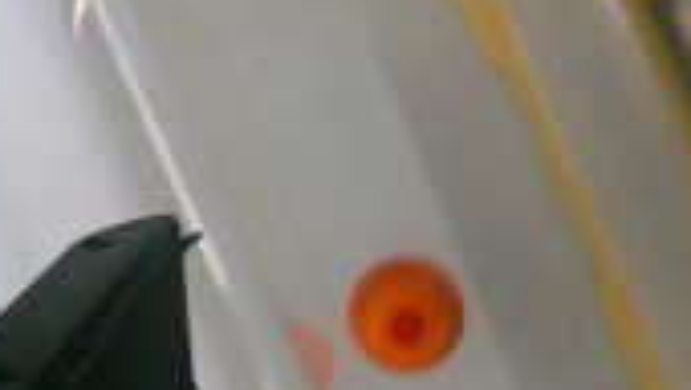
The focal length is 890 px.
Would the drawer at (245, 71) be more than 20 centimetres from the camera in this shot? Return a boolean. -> true
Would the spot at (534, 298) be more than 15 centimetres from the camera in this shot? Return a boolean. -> true
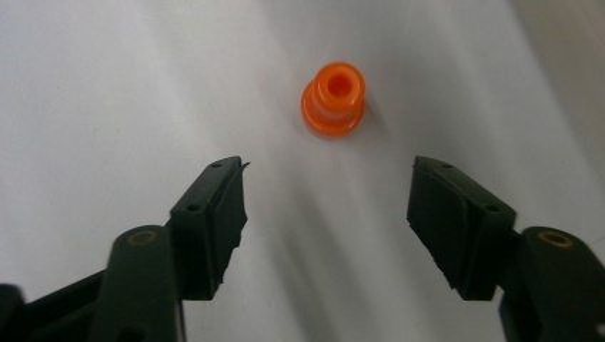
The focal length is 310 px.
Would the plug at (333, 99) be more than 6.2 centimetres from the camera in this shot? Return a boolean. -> true
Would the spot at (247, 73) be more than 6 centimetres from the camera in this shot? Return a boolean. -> true
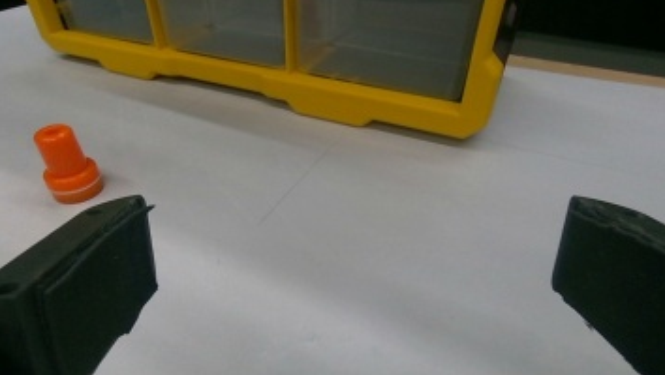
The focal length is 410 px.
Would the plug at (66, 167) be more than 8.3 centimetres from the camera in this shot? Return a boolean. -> true
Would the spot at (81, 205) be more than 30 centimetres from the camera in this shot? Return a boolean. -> false
